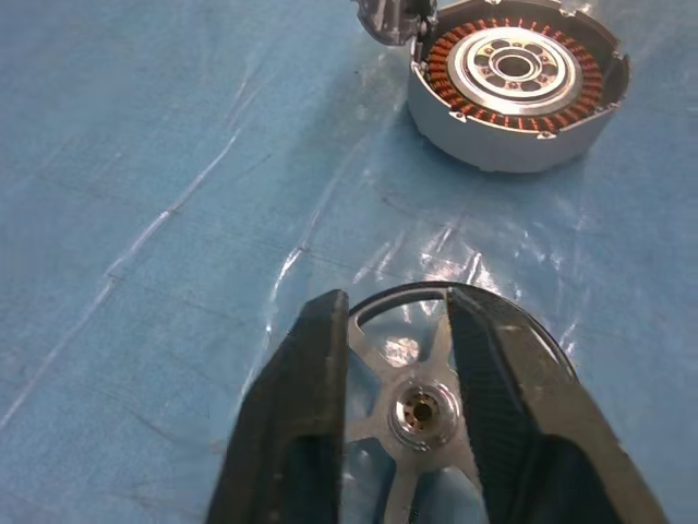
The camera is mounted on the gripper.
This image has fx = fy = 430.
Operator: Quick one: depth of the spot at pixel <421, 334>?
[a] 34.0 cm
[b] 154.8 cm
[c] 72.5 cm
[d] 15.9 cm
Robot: [d] 15.9 cm
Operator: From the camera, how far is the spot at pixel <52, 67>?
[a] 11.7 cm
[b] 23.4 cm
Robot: [b] 23.4 cm
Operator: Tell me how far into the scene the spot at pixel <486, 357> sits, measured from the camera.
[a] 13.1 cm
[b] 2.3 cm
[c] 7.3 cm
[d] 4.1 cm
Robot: [c] 7.3 cm
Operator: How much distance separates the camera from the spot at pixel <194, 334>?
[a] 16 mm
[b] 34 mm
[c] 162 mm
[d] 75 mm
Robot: [c] 162 mm
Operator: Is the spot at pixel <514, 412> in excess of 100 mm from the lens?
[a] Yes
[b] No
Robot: [b] No
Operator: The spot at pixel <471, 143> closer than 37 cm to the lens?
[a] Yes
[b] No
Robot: [a] Yes
